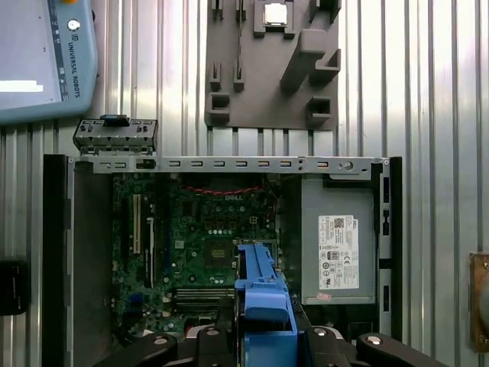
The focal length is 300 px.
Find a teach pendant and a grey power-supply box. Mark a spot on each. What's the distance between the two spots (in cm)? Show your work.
Teach pendant: at (42, 57), depth ≈ 43.0 cm
Grey power-supply box: at (338, 230), depth ≈ 31.8 cm
Difference across the image ≈ 45.3 cm
Depth difference = 43.0 - 31.8 = 11.2 cm
Distance = sqrt(difference across the image^2 + depth difference^2) = sqrt(45.3^2 + 11.2^2) = 46.7 cm
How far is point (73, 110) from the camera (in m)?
0.429
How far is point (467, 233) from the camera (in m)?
0.483
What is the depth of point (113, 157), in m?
0.295
